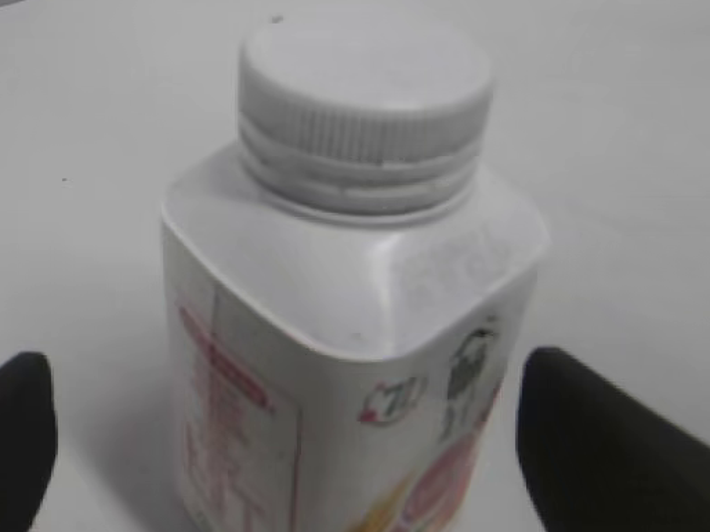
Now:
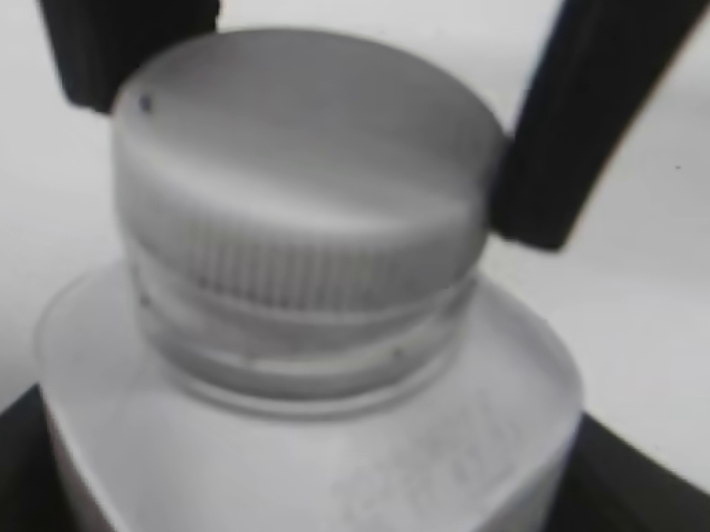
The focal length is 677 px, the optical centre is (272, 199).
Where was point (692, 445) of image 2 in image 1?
out of view
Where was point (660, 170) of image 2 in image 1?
out of view
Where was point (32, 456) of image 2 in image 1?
on the gripper
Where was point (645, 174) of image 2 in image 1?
out of view
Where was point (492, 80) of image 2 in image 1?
out of view
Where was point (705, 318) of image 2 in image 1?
out of view
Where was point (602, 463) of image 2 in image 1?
on the gripper
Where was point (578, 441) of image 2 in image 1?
on the gripper
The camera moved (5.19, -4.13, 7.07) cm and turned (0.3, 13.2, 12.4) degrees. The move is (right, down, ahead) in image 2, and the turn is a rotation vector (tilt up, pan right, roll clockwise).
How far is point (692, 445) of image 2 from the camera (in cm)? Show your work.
In image 1: out of view, so can't triangulate
Depth by eye ≈ 16.6 cm
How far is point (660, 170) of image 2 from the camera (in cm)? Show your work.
In image 1: out of view, so can't triangulate
Depth by eye ≈ 26.3 cm
